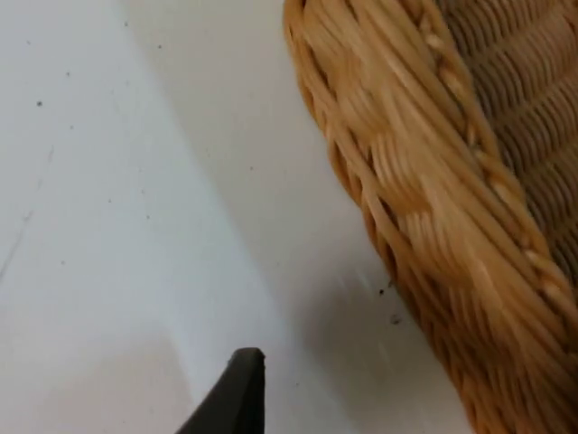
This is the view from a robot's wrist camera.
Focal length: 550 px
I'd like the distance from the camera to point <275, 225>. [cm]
About 16.9 cm.
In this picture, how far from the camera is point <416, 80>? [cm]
About 12.2 cm.
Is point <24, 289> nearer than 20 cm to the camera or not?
Yes.
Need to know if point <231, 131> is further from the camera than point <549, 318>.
Yes.
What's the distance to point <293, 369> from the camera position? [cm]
About 16.4 cm.
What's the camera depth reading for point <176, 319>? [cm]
About 14.9 cm.
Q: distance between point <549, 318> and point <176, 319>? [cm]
About 9.2 cm.
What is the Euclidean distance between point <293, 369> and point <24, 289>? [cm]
About 7.6 cm.
